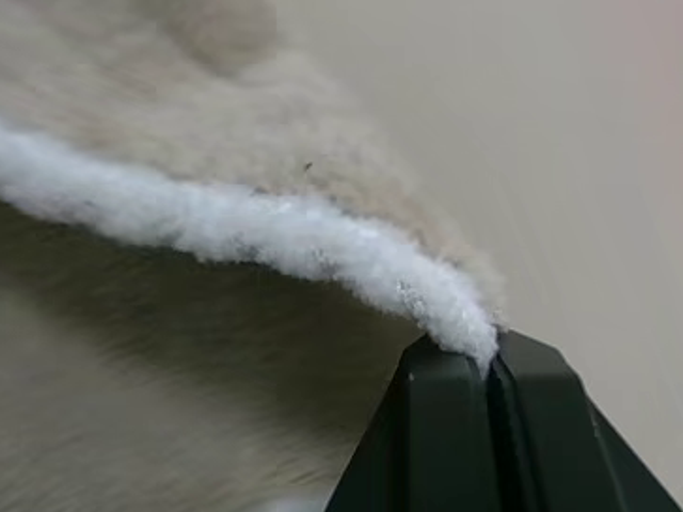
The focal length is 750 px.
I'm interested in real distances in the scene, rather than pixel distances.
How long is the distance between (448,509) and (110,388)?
0.138 feet

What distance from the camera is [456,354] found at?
0.080 meters

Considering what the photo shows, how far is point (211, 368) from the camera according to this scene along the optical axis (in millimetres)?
91

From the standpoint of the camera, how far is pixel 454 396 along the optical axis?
0.073 m

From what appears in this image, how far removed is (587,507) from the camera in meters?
0.062

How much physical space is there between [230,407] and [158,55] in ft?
0.150

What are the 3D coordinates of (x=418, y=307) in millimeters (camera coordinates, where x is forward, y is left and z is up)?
(81, -9, -6)

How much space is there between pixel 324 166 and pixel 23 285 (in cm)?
4.0

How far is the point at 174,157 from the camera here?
0.086m

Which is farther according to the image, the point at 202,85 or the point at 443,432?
the point at 202,85

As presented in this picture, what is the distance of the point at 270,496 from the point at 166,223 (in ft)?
0.120

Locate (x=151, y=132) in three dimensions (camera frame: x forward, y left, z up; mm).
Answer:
(87, 22, 14)

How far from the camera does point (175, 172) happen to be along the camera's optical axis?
84mm

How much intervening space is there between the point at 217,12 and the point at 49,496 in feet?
0.221

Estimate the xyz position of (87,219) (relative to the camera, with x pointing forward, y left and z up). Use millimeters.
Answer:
(80, 27, 4)

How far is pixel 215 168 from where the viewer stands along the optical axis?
0.087m

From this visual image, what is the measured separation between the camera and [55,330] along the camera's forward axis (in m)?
0.082

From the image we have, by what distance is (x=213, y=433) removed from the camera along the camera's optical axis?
0.090 meters
